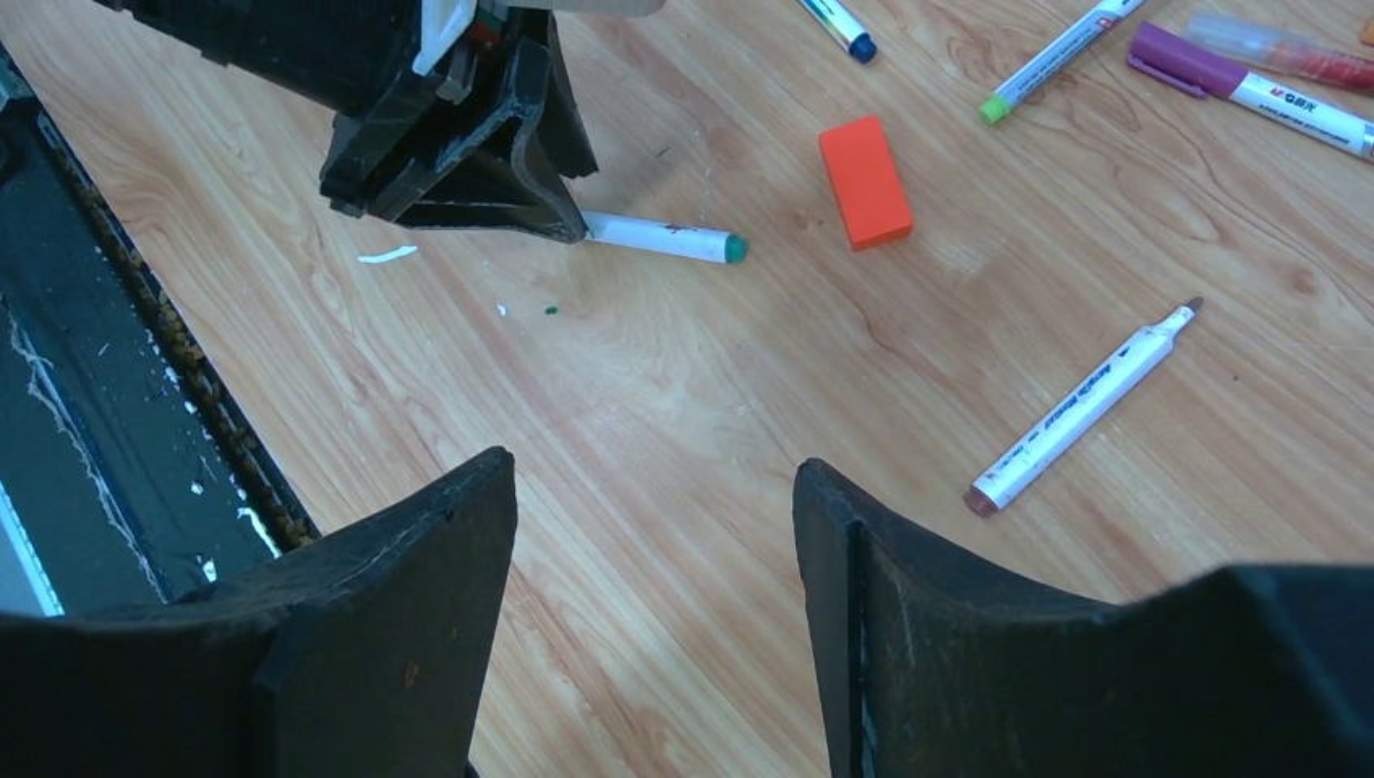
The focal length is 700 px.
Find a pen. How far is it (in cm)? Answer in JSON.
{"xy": [1143, 352], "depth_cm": 24.8}
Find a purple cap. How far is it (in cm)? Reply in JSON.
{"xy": [1180, 64], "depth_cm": 26.0}
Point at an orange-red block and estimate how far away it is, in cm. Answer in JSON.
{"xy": [856, 153], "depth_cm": 28.1}
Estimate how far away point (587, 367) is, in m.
0.309
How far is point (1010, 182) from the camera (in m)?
0.277
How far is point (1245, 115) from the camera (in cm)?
26.0
